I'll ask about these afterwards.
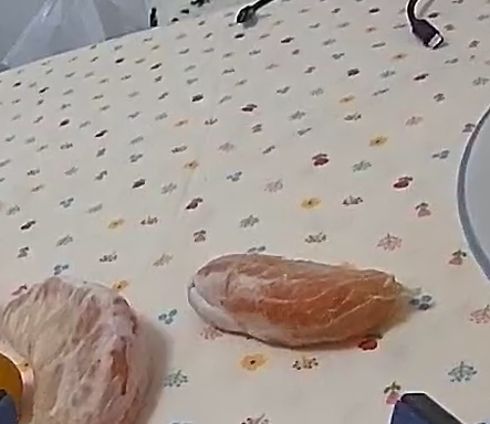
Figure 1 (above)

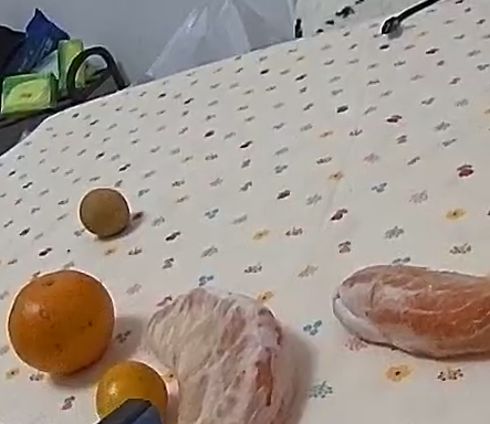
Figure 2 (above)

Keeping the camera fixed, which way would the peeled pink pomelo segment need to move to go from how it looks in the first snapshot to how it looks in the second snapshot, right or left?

Right

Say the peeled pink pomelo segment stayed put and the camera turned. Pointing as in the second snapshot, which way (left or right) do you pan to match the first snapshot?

Right

